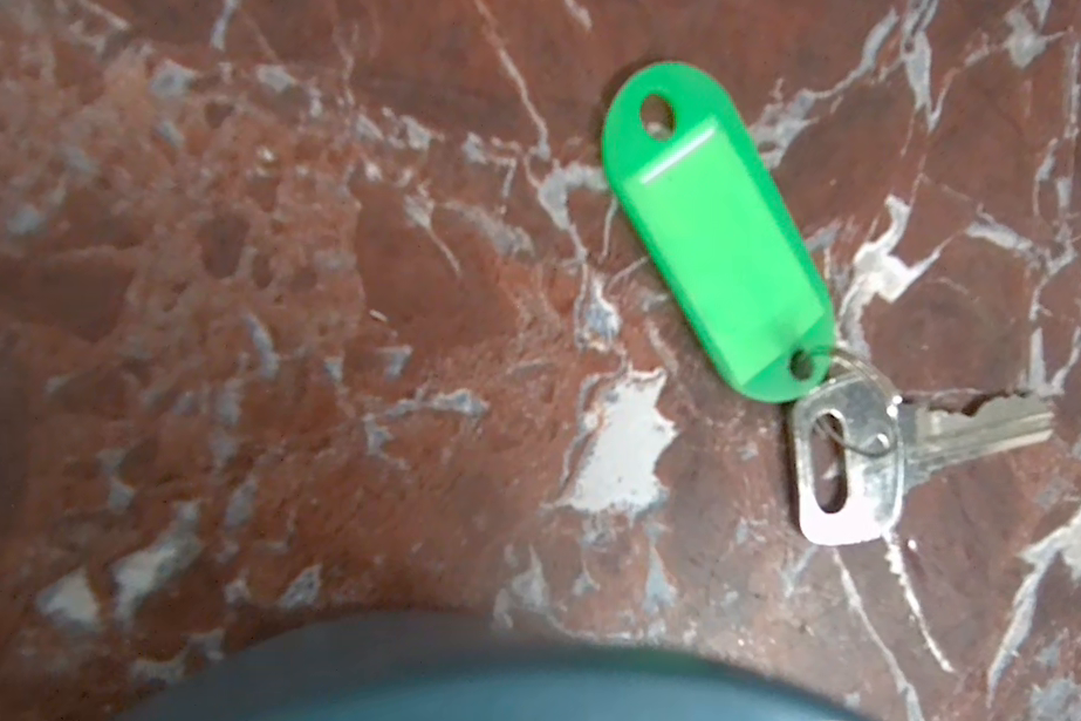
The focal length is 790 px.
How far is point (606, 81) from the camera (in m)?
0.109
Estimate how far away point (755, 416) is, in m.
0.119
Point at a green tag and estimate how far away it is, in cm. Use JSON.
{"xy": [690, 181], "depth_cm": 11.1}
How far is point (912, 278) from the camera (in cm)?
12.7
